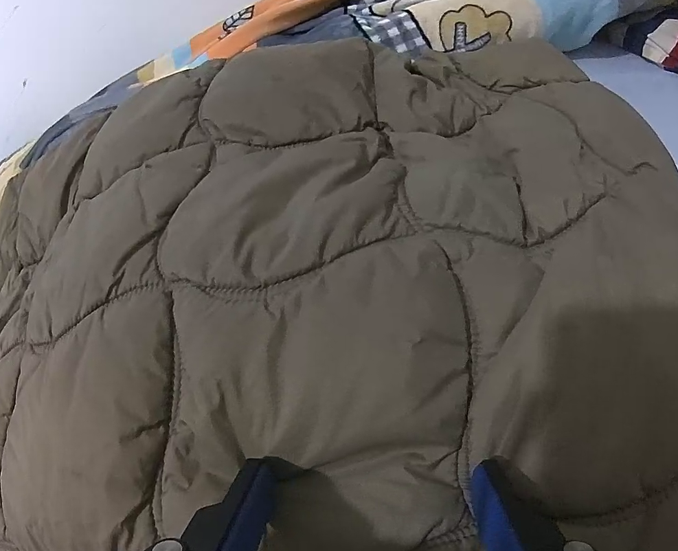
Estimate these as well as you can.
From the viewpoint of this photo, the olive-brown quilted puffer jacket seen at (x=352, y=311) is 4.9 inches away.
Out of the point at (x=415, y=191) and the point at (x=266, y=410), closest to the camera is the point at (x=266, y=410).
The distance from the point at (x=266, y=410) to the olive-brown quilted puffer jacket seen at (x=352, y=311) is 1.5 inches.
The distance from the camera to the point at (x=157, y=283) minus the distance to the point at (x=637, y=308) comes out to 2.0 inches.
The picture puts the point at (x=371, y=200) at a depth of 6.0 inches.
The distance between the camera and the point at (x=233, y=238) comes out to 5.9 inches.
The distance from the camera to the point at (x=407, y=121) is 7.7 inches.
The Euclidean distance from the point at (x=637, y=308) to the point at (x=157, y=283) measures 6.4 inches.
